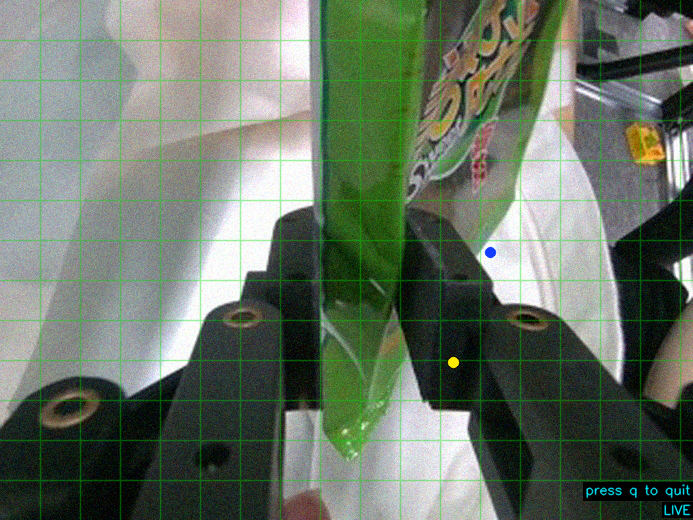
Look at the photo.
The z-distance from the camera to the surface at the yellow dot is 8.6 cm.
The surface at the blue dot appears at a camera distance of 20.0 cm.
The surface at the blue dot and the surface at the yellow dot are 12.3 cm apart.
